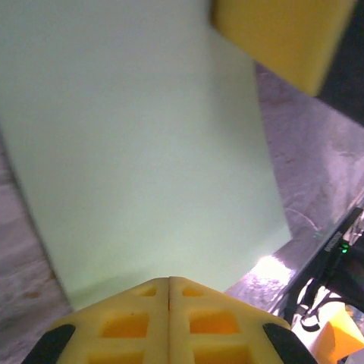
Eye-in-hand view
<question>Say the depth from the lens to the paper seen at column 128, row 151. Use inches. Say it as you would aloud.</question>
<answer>Four inches</answer>
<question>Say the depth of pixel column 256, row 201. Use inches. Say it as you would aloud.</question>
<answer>Seven inches</answer>
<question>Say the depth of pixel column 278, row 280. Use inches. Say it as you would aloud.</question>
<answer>Ten inches</answer>
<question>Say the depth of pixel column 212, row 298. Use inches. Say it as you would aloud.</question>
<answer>Three inches</answer>
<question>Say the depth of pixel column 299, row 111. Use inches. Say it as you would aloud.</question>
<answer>Seven inches</answer>
